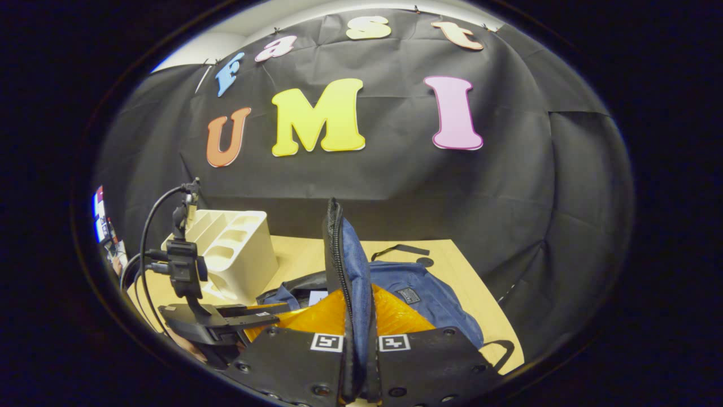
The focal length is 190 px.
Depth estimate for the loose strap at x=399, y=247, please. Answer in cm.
about 61.1 cm
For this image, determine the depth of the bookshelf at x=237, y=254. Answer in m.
about 0.304 m
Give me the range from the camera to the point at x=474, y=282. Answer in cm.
about 40.9 cm
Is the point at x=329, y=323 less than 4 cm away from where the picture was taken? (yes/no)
no
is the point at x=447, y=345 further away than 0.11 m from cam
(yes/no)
no
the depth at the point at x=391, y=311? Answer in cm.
about 10.0 cm
